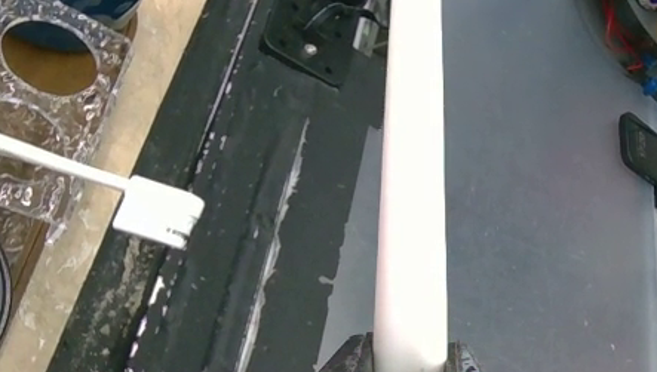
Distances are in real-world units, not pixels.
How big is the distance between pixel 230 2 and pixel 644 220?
50.3cm

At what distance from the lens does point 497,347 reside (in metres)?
0.502

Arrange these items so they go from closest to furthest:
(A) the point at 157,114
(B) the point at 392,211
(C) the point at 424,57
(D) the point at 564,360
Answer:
(B) the point at 392,211 → (C) the point at 424,57 → (A) the point at 157,114 → (D) the point at 564,360

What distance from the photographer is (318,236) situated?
0.460 meters

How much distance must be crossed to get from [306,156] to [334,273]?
0.090 metres

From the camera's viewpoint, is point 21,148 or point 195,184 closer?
point 21,148

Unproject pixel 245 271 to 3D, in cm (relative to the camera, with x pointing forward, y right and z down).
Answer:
(42.3, -5.1, 5.6)

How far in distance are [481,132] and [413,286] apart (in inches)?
19.36

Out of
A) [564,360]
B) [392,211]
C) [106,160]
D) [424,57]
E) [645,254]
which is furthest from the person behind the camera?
[645,254]

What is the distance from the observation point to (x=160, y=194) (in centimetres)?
25.8

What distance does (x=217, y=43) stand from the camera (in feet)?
1.617

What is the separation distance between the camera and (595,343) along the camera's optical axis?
1.858 ft

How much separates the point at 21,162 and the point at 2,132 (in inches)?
0.55

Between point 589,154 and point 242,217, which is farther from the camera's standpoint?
point 589,154

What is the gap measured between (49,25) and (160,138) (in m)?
0.136

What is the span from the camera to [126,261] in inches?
15.73

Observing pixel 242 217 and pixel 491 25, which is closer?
pixel 242 217

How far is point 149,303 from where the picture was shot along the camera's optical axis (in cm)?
39.1

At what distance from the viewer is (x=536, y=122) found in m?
0.652

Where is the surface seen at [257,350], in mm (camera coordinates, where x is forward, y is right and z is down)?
(403, -43, 102)

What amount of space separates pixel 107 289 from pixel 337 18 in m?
0.289

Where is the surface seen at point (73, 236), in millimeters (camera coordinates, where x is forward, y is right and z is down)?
(388, -140, 30)

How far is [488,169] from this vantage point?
0.583 m
